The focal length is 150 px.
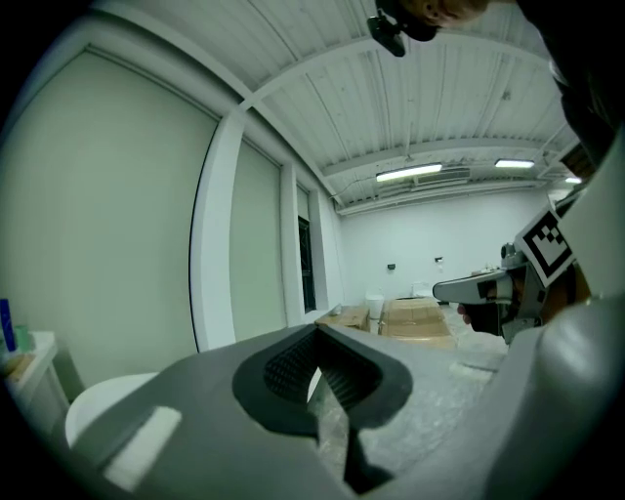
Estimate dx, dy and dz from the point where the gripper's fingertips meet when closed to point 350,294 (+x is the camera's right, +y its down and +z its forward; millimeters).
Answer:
(872, 916, 3165)

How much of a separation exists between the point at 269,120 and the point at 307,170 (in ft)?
3.266

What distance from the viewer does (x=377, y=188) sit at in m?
2.945

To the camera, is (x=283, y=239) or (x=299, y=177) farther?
(x=299, y=177)

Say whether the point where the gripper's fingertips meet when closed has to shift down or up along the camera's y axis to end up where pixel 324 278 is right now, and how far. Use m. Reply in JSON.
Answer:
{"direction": "down", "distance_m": 0.355}

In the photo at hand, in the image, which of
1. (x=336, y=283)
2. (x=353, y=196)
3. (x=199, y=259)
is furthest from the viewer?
(x=353, y=196)

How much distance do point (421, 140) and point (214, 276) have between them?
2.962 meters

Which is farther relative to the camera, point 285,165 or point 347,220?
point 347,220

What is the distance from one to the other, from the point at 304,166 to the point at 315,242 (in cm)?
121.0

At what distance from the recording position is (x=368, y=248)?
3.235 metres

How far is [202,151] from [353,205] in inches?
116.98

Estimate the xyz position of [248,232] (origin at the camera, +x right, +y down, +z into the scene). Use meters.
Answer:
(-0.573, -0.178, 1.268)

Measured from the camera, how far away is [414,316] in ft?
3.348

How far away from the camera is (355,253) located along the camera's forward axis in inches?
131.32

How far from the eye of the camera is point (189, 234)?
0.830 meters

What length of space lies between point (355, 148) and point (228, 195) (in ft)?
6.422

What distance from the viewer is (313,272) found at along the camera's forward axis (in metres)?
2.328

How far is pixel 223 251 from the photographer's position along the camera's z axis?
2.925 ft

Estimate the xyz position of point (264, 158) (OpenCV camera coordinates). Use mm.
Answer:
(-575, -1134, 1559)

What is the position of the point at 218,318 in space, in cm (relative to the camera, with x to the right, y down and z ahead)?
(-57.6, 40.9, 77.6)

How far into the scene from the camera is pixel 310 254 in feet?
7.830

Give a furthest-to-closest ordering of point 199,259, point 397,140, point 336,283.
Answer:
point 336,283
point 397,140
point 199,259

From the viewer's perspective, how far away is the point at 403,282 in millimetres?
2835

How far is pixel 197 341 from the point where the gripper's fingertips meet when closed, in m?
1.102

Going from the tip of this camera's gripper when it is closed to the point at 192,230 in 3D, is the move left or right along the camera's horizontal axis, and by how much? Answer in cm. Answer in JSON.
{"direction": "left", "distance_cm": 81.7}

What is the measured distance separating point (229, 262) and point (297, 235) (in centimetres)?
81.3

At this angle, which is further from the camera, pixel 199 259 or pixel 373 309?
pixel 373 309
